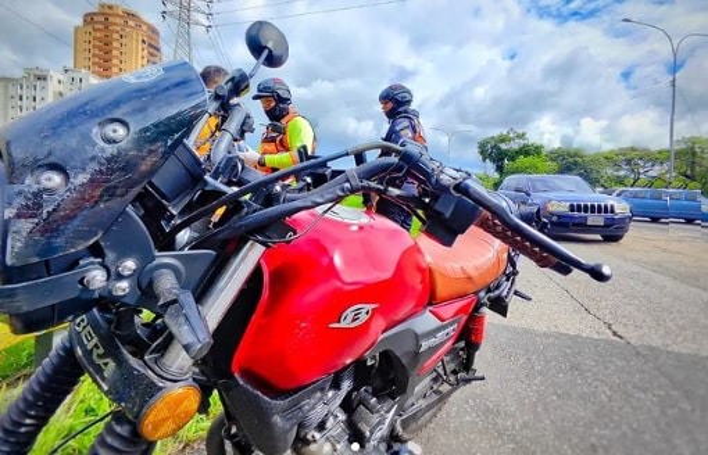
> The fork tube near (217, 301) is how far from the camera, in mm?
Approximately 753 mm
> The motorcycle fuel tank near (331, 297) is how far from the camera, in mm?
Approximately 843 mm
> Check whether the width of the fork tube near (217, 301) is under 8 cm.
Yes
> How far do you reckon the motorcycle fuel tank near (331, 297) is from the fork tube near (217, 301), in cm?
Approximately 18.1 cm
